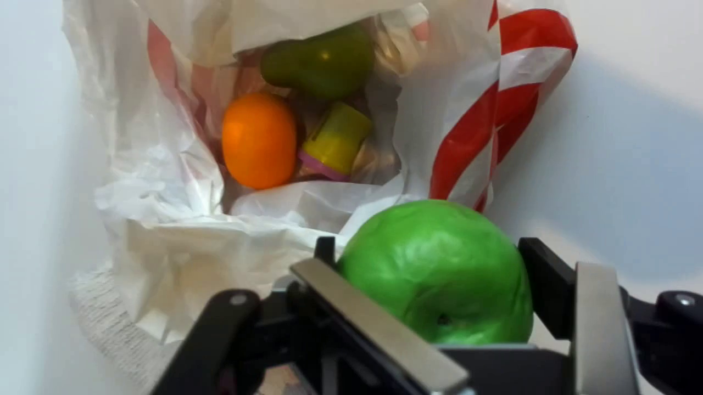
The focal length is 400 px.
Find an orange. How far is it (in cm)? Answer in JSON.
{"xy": [260, 118], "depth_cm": 32.3}
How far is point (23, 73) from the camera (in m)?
0.44
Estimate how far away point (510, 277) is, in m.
0.15
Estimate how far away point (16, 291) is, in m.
0.50
